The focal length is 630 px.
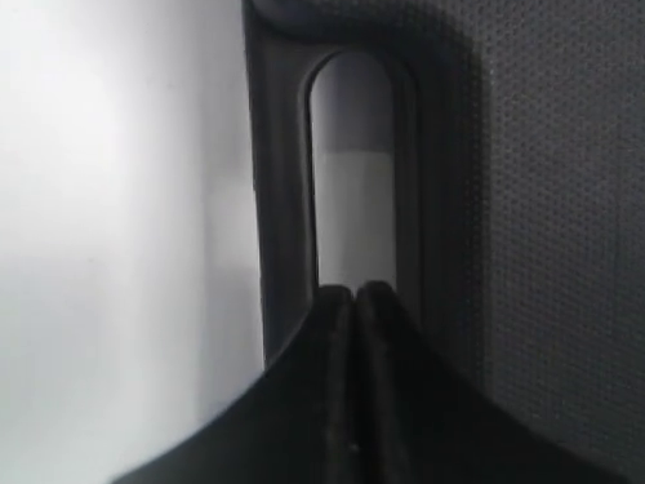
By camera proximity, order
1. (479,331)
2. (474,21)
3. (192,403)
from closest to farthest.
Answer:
1. (474,21)
2. (479,331)
3. (192,403)

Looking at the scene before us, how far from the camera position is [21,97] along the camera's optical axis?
0.557ft

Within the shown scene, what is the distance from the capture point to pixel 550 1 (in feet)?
0.43

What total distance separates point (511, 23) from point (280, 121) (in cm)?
5.6

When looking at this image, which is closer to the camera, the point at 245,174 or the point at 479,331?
the point at 479,331

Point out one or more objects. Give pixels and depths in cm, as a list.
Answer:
- case (583, 164): 14.1 cm

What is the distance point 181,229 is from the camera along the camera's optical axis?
0.18 m

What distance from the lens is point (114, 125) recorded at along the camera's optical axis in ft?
0.57

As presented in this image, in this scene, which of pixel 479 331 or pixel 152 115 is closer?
pixel 479 331

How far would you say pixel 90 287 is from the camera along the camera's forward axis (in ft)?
0.61

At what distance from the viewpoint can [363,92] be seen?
0.596 ft

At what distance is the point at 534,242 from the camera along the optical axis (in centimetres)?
14.4

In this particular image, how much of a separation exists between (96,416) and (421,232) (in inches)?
4.39

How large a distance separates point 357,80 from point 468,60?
54 mm

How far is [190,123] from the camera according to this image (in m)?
0.18

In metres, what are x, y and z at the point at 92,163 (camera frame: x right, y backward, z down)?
(-0.063, -0.177, -0.022)

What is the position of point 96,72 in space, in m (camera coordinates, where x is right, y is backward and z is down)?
(-0.061, -0.171, -0.045)
